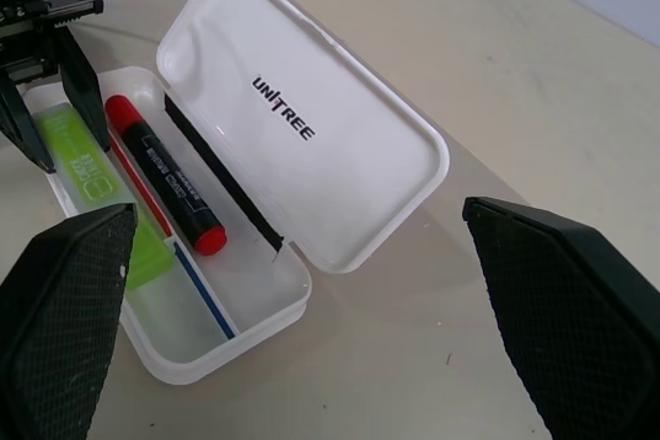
To get the green marker seen at x=89, y=177 sliding away from the red marker seen at x=203, y=230, which side of it do I hit, left or right, camera view?
Right
Scanning the image left to right, which of the green marker seen at x=89, y=177 or the red marker seen at x=203, y=230 would the arm reach last?
The red marker
